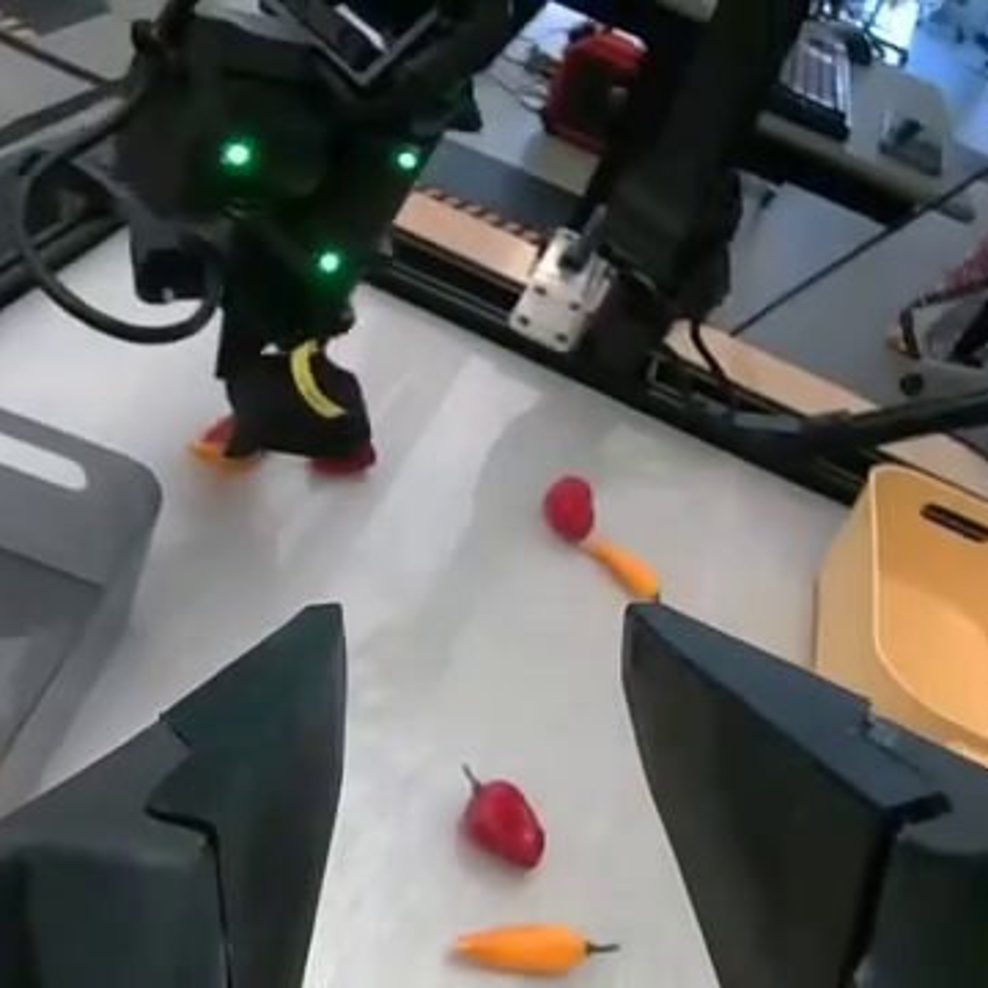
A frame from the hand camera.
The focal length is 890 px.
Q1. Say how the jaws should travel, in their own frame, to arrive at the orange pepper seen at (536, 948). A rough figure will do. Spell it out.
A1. Right: two inches, down: nine inches, forward: seven inches.

